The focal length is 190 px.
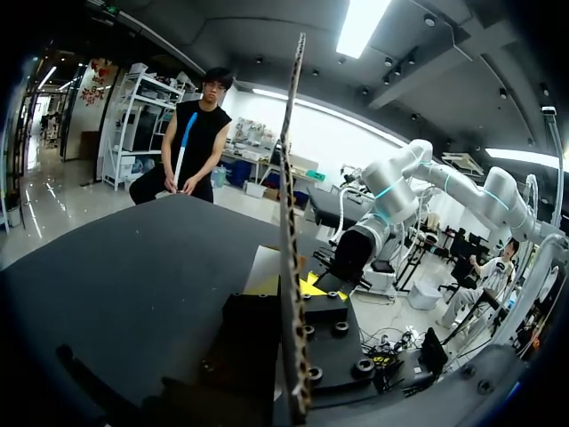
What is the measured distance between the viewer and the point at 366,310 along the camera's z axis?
4.820 ft

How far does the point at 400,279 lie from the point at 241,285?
2.400m

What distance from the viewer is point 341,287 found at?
30.6cm

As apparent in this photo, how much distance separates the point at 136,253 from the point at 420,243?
2.460 meters

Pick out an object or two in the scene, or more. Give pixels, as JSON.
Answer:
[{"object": "cardboard", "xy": [290, 222]}]

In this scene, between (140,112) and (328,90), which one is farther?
(328,90)

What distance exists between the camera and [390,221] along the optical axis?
1.452ft

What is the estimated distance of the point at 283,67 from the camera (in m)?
3.805

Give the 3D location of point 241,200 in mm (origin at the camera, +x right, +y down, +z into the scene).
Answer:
(-881, -161, 3634)

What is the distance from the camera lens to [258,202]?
3.872 m

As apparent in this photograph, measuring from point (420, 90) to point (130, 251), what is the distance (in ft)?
14.781

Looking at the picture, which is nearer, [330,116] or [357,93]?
[357,93]

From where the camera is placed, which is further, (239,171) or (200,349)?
(239,171)

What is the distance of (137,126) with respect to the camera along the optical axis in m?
1.965

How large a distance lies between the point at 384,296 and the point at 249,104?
5.298m

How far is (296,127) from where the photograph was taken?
4630mm

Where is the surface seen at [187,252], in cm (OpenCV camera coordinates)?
(-22.5, 9.9, 37.9)

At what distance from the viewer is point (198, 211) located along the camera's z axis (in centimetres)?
61.0
